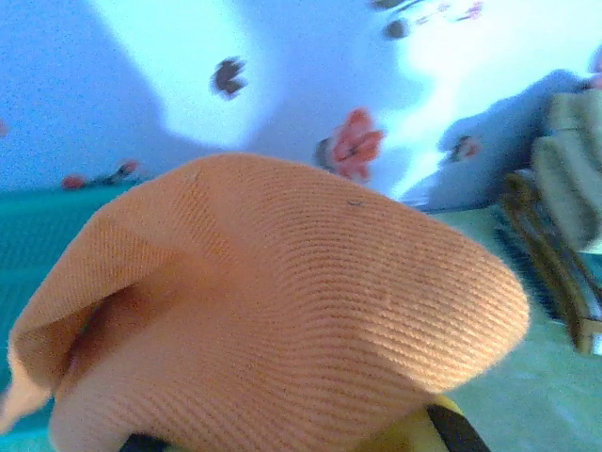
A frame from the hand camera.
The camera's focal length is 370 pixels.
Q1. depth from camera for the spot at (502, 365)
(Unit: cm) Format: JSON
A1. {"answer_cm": 40.0}

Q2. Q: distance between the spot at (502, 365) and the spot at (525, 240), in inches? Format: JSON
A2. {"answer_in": 5.9}

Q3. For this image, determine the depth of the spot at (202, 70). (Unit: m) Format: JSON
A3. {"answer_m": 0.370}

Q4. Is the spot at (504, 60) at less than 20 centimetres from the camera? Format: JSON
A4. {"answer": false}

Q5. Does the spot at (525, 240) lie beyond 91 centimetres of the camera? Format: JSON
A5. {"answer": false}

